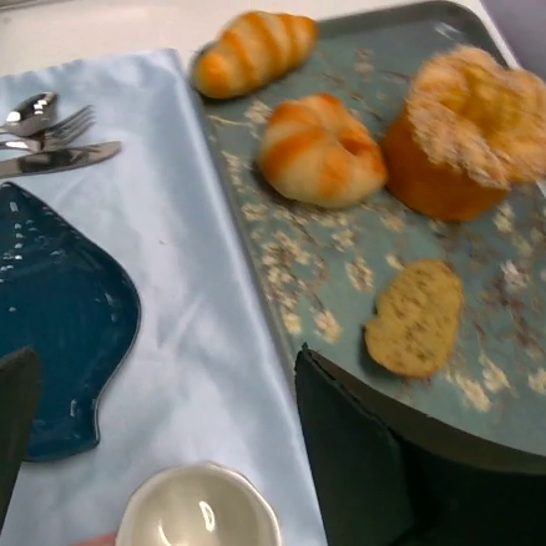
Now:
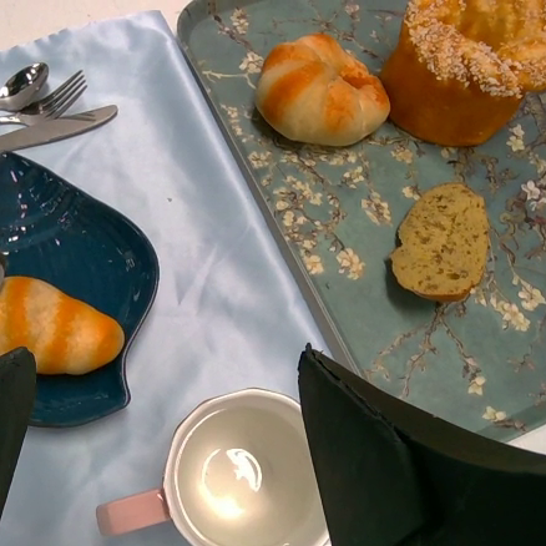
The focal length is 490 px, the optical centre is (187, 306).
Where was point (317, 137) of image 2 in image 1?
[310, 198]
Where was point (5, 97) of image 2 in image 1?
[14, 123]
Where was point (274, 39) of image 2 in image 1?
[283, 90]
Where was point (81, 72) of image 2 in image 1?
[90, 107]
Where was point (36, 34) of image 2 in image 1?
[52, 60]
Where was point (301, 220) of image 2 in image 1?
[285, 277]
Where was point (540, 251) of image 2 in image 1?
[510, 333]
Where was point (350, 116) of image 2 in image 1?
[344, 183]
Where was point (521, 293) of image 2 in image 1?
[485, 373]
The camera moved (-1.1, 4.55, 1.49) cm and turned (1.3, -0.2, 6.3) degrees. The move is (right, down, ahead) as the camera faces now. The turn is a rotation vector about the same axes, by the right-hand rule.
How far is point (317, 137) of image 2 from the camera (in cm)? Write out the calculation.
In image 1: (310, 198)
Lens distortion: small
With the camera's turn undone = (310, 198) rotated by (-1.3, 0.2, -6.3) degrees = (299, 197)
Parallax in y = 197 - 137 = 60 px
Pixels from centre = 197 - 306 = -109 px
Depth = (focal length * move down - pixels from centre * move ahead) / parallax = (490 * 4.55 - (-109) * 1.49) / 60 = (2229.5 - (-162.41)) / 60 = 2391.91 / 60 = 39.9 cm
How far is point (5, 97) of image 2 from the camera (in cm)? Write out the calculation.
In image 1: (14, 123)
Lens distortion: small
With the camera's turn undone = (14, 123) rotated by (-1.3, 0.2, -6.3) degrees = (-1, 156)
Parallax in y = 156 - 97 = 59 px
Pixels from centre = 156 - 306 = -150 px
Depth = (focal length * move down - pixels from centre * move ahead) / parallax = (490 * 4.55 - (-150) * 1.49) / 59 = (2229.5 - (-223.5)) / 59 = 2453 / 59 = 41.6 cm
